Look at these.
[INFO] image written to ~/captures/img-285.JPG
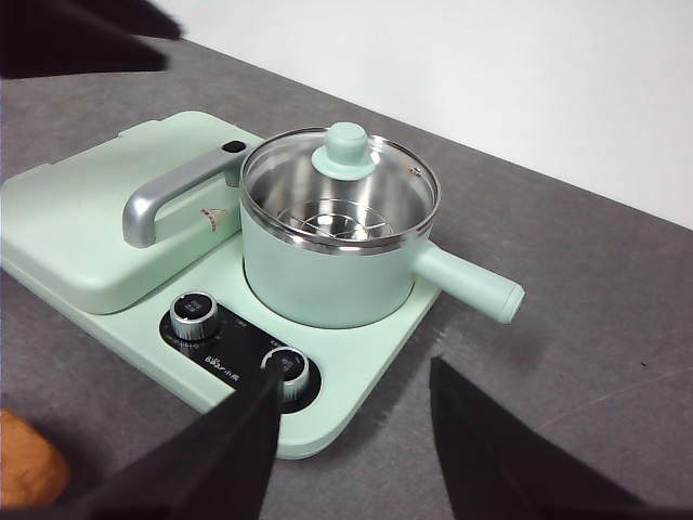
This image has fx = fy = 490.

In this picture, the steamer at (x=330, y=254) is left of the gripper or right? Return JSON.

{"result": "left"}

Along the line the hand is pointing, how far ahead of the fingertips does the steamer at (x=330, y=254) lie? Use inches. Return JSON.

{"result_in": 8.2}

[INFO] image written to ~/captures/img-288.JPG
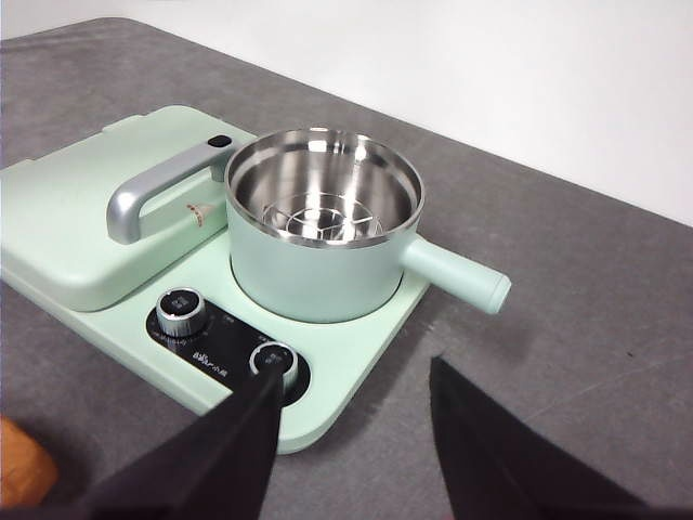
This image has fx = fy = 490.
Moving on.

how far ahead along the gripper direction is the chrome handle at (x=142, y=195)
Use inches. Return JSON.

{"result_in": 10.1}

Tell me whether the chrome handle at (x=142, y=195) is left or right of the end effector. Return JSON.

{"result": "left"}

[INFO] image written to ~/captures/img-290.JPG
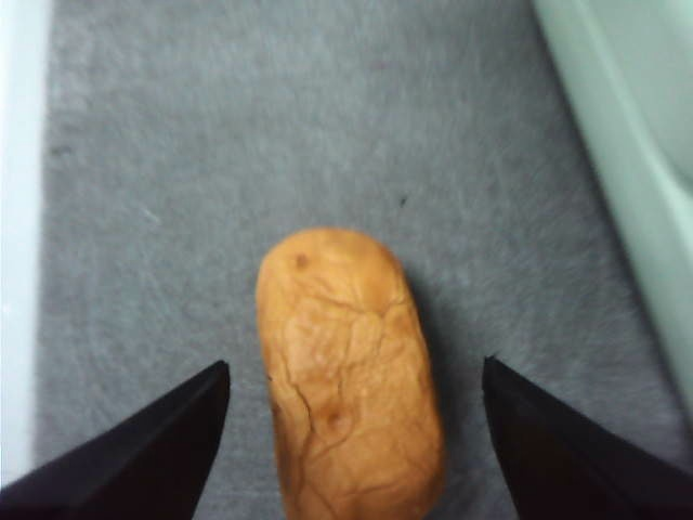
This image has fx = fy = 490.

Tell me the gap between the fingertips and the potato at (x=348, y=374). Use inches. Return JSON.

{"result_in": 0.2}

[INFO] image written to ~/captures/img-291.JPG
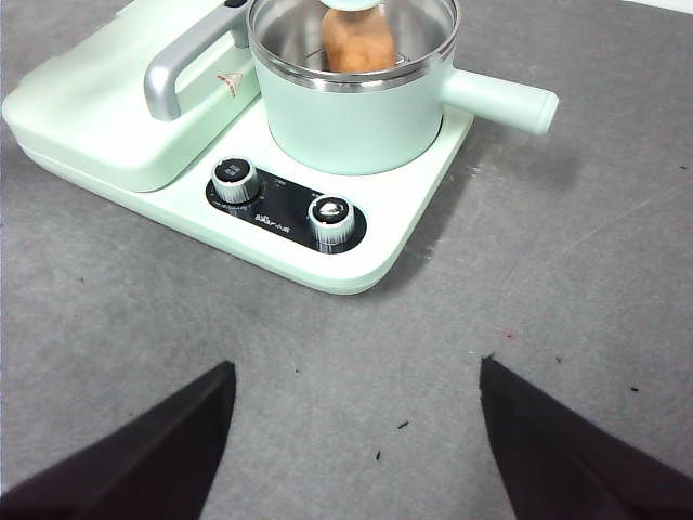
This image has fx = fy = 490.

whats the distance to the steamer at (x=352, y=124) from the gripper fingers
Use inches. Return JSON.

{"result_in": 10.2}

